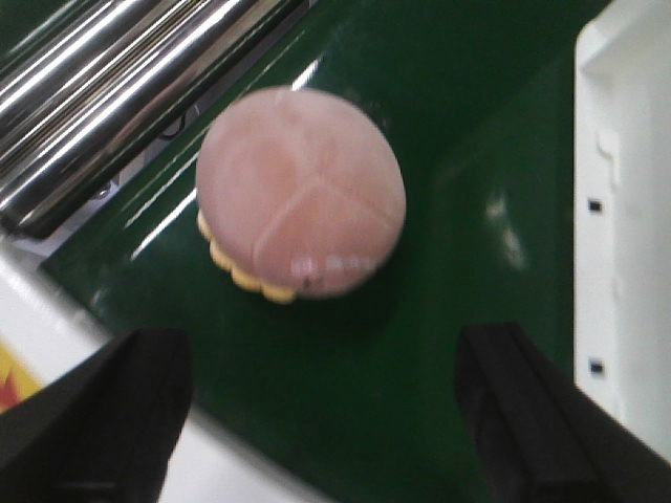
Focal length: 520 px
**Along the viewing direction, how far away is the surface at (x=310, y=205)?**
0.201 m

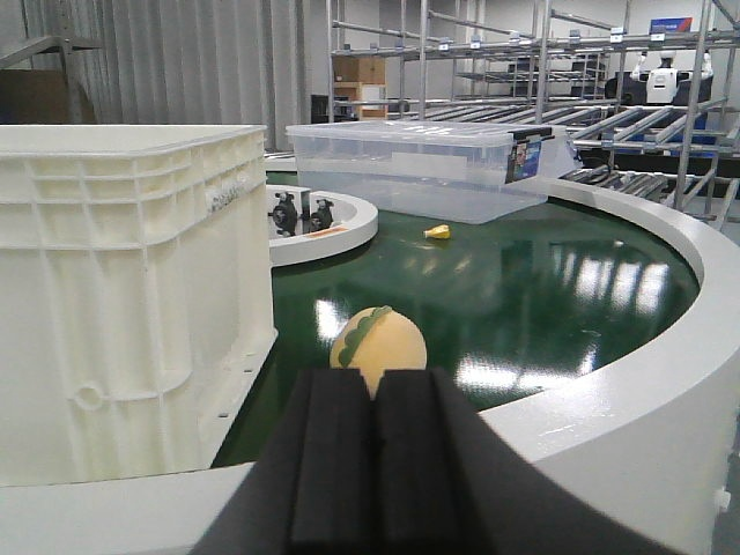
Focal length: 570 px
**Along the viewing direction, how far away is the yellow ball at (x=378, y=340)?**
0.439 m

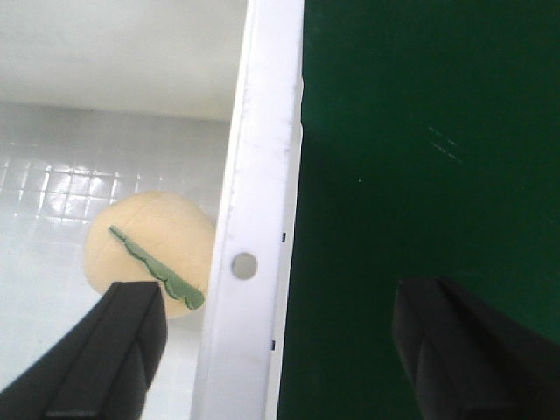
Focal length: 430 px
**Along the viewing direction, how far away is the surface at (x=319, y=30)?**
0.365 m

